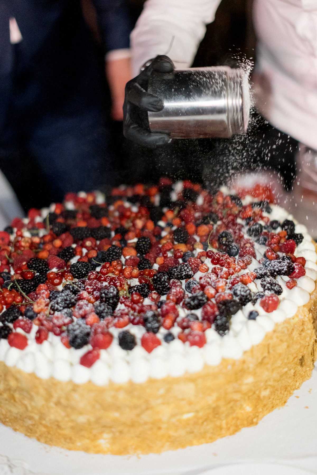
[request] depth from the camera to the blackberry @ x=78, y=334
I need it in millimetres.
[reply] 508 millimetres
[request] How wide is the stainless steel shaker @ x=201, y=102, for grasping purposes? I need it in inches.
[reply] 2.5 inches
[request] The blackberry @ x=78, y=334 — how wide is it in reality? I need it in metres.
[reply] 0.021 metres
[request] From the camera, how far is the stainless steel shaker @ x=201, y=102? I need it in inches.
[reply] 20.4 inches
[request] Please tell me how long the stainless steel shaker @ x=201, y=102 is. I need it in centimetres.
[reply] 9.4 centimetres
